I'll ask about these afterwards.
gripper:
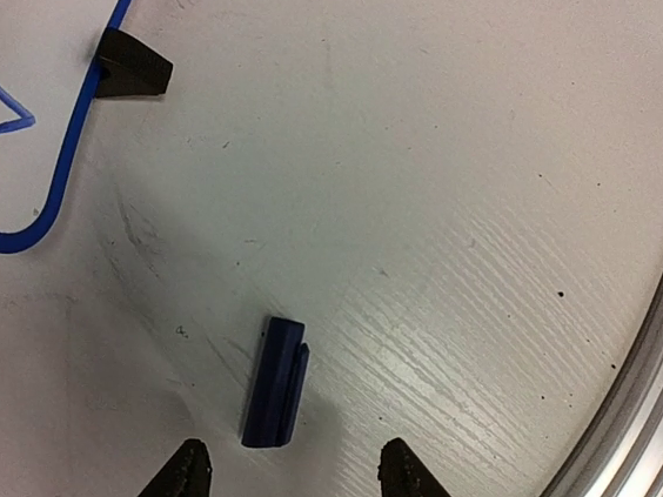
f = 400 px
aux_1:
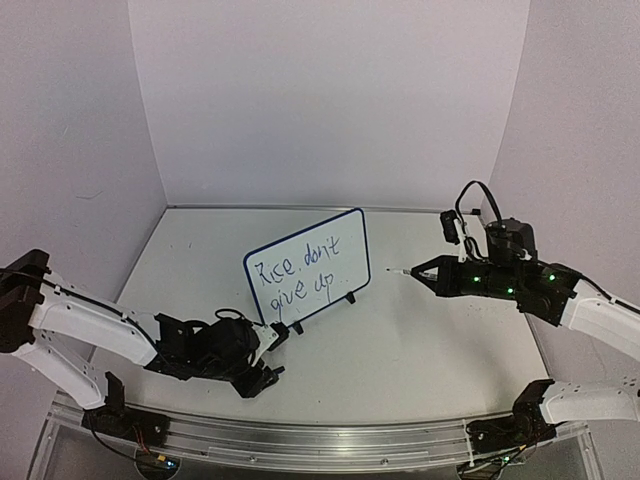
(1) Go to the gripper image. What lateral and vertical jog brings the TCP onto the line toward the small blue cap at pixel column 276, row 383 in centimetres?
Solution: Left 0.7 cm, up 0.2 cm
